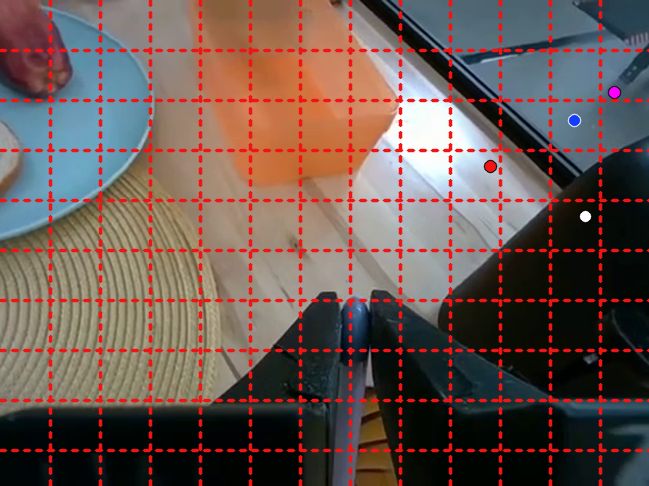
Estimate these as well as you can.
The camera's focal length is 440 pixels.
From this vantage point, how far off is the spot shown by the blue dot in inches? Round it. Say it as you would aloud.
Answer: eighty-one inches
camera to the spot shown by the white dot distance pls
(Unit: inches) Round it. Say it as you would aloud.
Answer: seven inches
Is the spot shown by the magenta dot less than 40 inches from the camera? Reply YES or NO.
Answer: NO
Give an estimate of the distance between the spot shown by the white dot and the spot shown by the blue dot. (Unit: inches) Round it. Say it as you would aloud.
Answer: eighty-seven inches
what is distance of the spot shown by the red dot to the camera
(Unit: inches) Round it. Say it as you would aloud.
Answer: seventeen inches
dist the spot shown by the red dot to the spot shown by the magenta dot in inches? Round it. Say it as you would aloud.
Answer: ninety-four inches
